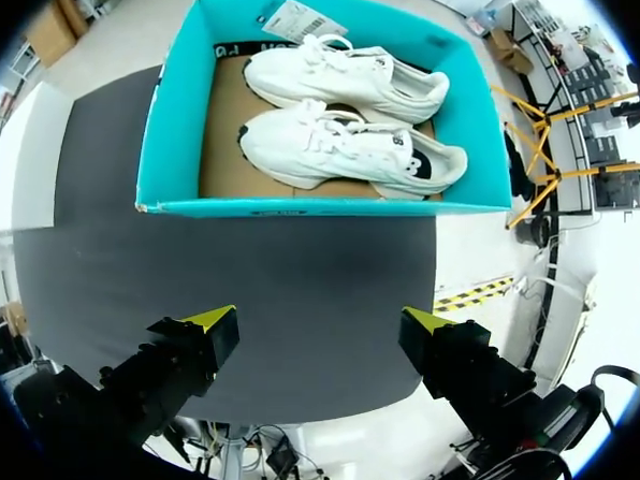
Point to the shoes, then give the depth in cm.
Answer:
(346,150), 22.0 cm

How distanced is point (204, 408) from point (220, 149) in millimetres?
470

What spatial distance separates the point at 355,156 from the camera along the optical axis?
0.22 m

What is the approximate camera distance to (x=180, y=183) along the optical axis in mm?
221

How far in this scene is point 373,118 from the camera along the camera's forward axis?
30.9 centimetres

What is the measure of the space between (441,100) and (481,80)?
0.09m

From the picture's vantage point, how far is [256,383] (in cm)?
32.6

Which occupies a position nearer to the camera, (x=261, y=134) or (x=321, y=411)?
(x=261, y=134)

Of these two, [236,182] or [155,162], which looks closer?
[155,162]

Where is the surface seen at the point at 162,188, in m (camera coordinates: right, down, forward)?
(-0.152, -0.048, 0.178)

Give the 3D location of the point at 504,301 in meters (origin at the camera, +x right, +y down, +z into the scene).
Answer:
(1.562, 0.542, 1.415)

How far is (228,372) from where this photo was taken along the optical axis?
0.32 m

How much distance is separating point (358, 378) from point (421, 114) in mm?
449

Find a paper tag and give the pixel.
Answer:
(303, 22)

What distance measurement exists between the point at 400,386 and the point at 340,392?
0.13m

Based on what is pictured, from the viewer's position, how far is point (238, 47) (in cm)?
25.4

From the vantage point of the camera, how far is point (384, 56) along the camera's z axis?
215 millimetres

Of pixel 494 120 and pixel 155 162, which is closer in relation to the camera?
pixel 155 162

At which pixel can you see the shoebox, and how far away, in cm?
(319, 205), 18.1 cm

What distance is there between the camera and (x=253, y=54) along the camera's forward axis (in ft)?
0.91
